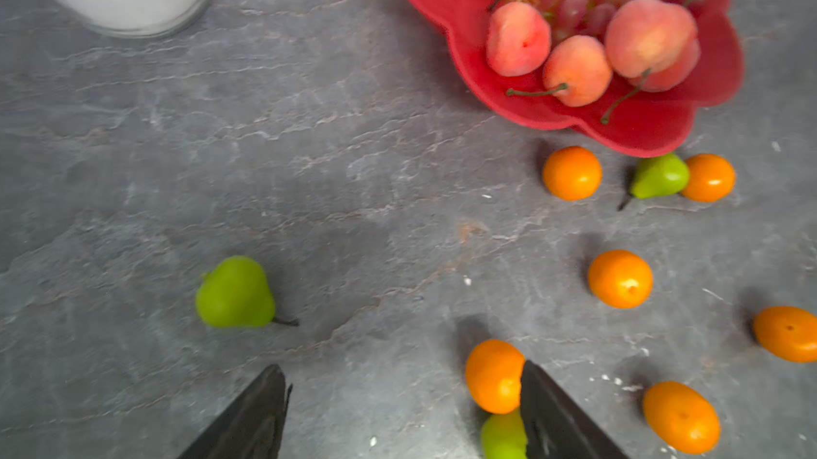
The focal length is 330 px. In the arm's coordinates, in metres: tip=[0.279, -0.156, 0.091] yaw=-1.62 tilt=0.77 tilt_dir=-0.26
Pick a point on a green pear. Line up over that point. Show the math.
Green pear: pixel (503, 448)
Spot straight below the gripper: (369, 339)
Error right in the image ≈ 0.061 m
Error up in the image ≈ -0.043 m
Image right, in the arm's axes = (cos(yaw), sin(yaw)) = (cos(-1.62), sin(-1.62)) = (-0.049, -0.999)
Image up, in the arm's axes = (-sin(yaw), cos(yaw)) = (0.999, -0.049)
Move = error right × image right + error up × image up = 0.061 × (-0.049, -0.999) + (-0.043) × (0.999, -0.049) = (-0.046, -0.059) m
New position = tip + move = (0.279, -0.156) + (-0.046, -0.059) = (0.233, -0.215) m
Distance to move = √((-0.046)² + (-0.059)²) = 0.075 m
Already lined up (within 0.02 m)? 0.075 ≥ 0.02, so no
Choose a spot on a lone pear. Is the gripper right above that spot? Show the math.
Lone pear: pixel (237, 293)
Spot straight below the gripper: (369, 339)
Error right in the image ≈ -0.063 m
Error up in the image ≈ 0.023 m
Image right, in the arm's axes = (cos(yaw), sin(yaw)) = (cos(-1.62), sin(-1.62)) = (-0.049, -0.999)
Image up, in the arm's axes = (-sin(yaw), cos(yaw)) = (0.999, -0.049)
Move = error right × image right + error up × image up = -0.063 × (-0.049, -0.999) + 0.023 × (0.999, -0.049) = (0.026, 0.062) m
New position = tip + move = (0.279, -0.156) + (0.026, 0.062) = (0.305, -0.094) m
Distance to move = √(0.026² + 0.062²) = 0.067 m
Lined up (within 0.02 m)? 0.067 ≥ 0.02, so no
